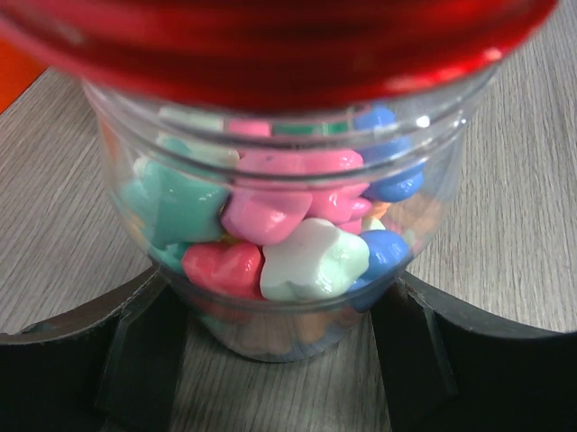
What distance separates pixel (346, 333) from the camera? I need it in cm.
13.7 cm.

How far is pixel (331, 381) from pixel (437, 240)? I need it in cm.
8.0 cm.

From this vantage point, how far off is pixel (331, 381)? I need it in cm.
13.4 cm.

Farther one, pixel (461, 393) or pixel (563, 69)?
Pixel (563, 69).

From the camera's point of view, is pixel (31, 178) or pixel (513, 305) farther away?
Pixel (31, 178).

So how far is pixel (346, 333) from pixel (31, 178)? I need it in cm.
16.9 cm.

